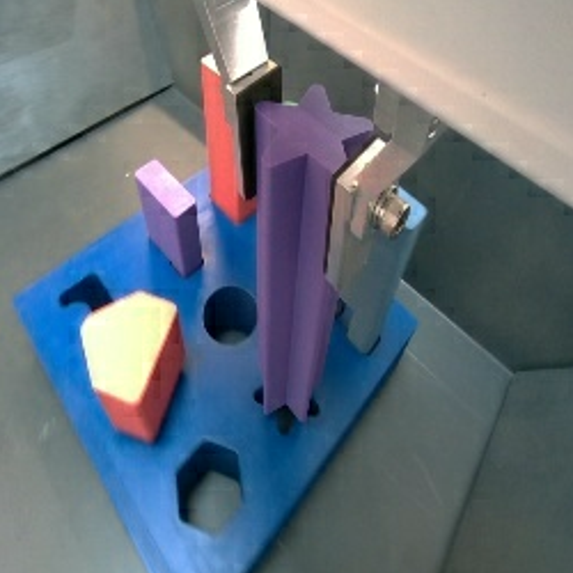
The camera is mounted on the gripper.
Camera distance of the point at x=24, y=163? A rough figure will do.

0.41 m

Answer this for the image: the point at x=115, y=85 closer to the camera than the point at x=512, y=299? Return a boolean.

false

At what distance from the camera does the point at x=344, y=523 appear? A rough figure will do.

0.26 m

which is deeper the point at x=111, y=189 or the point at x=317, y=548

the point at x=111, y=189

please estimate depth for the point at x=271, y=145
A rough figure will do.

0.13 m

